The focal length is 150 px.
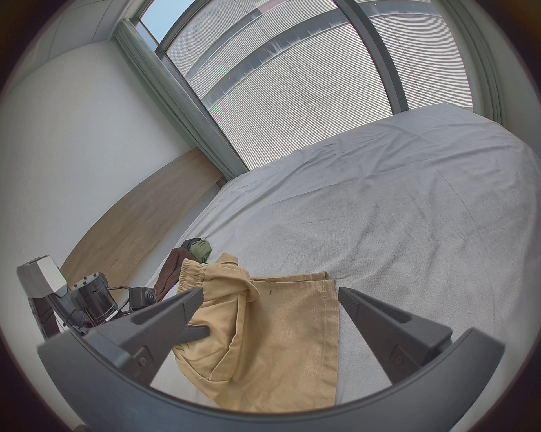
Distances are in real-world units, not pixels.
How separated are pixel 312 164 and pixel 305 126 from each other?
0.570m

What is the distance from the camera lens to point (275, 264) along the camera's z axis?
13.24 inches

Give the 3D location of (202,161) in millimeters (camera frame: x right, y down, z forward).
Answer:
(-645, -523, 1260)

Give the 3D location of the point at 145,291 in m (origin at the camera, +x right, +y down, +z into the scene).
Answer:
(-0.177, 0.107, 0.153)

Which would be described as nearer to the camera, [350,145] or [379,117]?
[350,145]

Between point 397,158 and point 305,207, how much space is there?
34.6 cm

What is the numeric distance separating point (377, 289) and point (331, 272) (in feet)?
0.276

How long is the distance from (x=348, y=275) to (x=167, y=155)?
146.7cm

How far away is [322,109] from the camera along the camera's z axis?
0.881 m

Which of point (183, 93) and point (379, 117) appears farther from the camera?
point (183, 93)

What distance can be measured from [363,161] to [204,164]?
1.301m

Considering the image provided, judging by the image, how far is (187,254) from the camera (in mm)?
534

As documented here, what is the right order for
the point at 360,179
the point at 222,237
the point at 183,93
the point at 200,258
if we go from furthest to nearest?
the point at 183,93
the point at 222,237
the point at 200,258
the point at 360,179

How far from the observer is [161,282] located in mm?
495

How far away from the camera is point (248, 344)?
20.8cm

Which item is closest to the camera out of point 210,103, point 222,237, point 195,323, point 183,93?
point 195,323

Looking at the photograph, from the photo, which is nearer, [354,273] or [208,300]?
[208,300]

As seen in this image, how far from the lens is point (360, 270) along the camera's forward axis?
0.700 feet

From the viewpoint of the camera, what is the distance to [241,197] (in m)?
0.819

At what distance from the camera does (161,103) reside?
0.962 meters

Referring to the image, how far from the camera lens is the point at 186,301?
6.8 cm

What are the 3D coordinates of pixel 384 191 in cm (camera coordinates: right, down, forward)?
(28.0, -5.9, 30.0)

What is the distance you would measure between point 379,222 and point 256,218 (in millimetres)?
404
